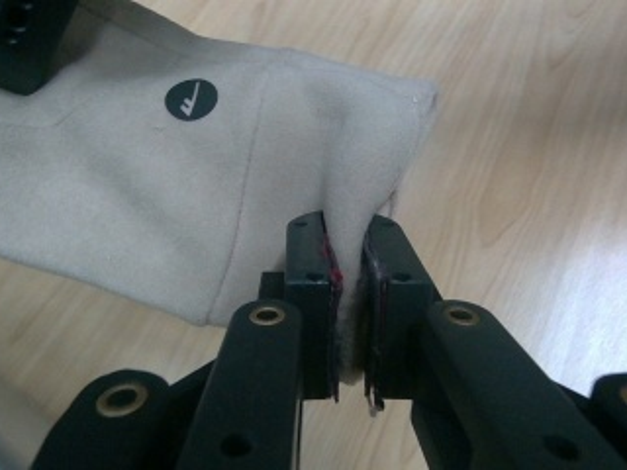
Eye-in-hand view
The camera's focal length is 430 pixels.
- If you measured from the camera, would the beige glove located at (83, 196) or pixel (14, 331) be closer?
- the beige glove located at (83, 196)
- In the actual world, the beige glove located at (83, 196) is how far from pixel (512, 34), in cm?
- 28.1 centimetres
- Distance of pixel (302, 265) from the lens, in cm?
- 8.3 centimetres
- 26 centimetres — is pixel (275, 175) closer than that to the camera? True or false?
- true
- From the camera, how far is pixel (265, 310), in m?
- 0.073 metres
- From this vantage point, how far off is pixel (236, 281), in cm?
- 11.4 centimetres
